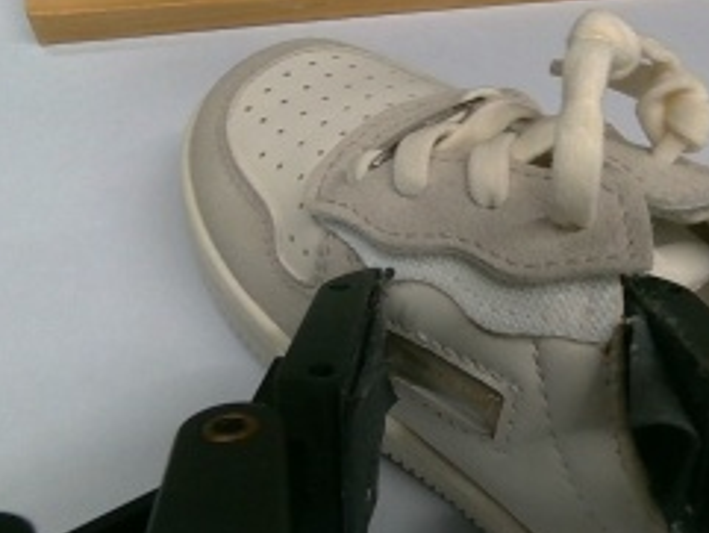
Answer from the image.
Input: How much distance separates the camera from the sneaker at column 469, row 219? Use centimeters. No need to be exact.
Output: 10
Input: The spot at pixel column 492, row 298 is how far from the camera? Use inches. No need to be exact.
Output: 4
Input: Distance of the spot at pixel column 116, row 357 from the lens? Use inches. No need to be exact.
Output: 6
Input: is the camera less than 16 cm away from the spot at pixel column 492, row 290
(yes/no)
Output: yes
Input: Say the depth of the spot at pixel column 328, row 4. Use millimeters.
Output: 209
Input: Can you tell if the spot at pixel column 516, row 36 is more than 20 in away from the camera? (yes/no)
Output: no
